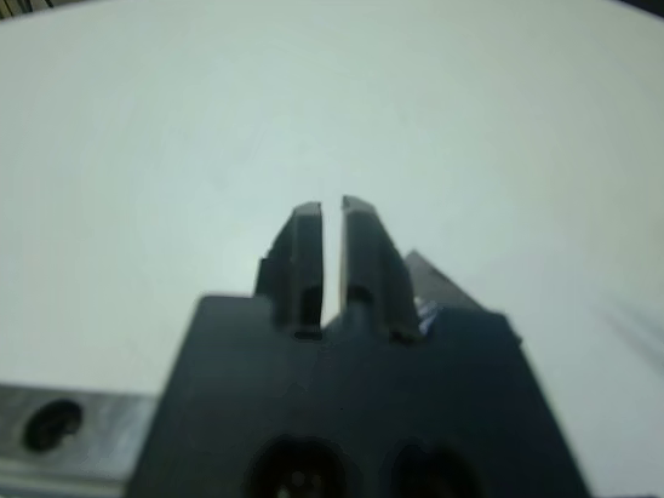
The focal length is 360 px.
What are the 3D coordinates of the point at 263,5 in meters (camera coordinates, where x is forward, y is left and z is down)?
(0.438, 0.086, -0.306)

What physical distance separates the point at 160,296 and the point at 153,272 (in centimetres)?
1.8

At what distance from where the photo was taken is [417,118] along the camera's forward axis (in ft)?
1.017

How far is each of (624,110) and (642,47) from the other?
0.194m

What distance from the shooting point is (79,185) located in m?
0.239

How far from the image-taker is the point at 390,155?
0.276 m

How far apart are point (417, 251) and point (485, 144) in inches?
5.32

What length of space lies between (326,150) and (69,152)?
18.9cm

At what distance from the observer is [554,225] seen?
237 millimetres

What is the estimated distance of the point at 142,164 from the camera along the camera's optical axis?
255mm

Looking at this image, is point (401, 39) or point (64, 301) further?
point (401, 39)

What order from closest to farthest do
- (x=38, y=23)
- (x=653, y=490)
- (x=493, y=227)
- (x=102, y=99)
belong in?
(x=653, y=490) → (x=493, y=227) → (x=102, y=99) → (x=38, y=23)

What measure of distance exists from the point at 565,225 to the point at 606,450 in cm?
13.7

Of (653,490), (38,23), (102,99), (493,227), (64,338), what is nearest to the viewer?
(653,490)

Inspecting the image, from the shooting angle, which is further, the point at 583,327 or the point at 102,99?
the point at 102,99

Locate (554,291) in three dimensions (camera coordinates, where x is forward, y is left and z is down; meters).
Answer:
(0.205, -0.127, 0.024)

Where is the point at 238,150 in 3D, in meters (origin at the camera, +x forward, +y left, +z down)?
(0.270, 0.072, -0.075)

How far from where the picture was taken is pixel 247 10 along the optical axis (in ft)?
1.402

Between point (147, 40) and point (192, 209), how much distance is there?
0.258 meters

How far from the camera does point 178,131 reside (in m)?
0.280

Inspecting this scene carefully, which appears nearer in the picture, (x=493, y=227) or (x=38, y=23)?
(x=493, y=227)

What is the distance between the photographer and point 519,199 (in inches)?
9.93

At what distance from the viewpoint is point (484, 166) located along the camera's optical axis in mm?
273
